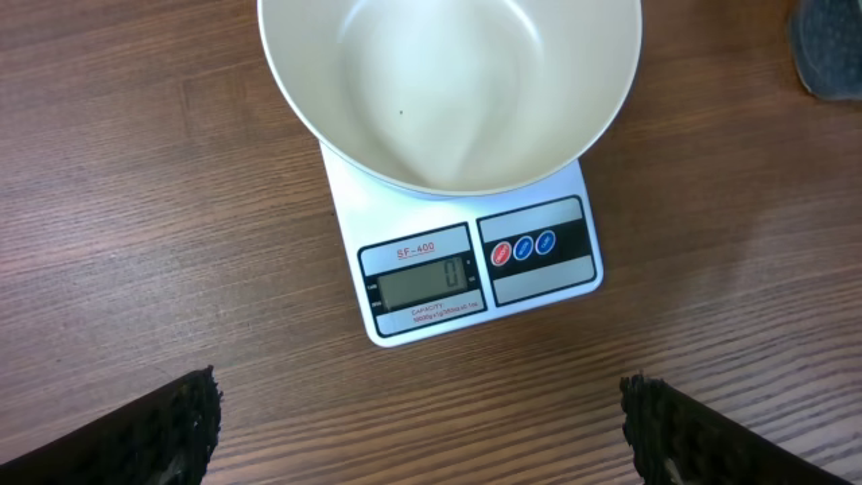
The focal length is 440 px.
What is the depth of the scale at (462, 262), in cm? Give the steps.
Physical size ≈ 15.0 cm
Opposite edges: (345, 248), (584, 190)
Size in the image = √((584 − 345)² + (248 − 190)²) = 246 px
Depth = focal length × physical size / size in the image = 440 × 15.0 / 246 = 26.8 cm
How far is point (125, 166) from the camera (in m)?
0.268
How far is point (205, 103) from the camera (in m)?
0.275
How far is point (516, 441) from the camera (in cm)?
27.8
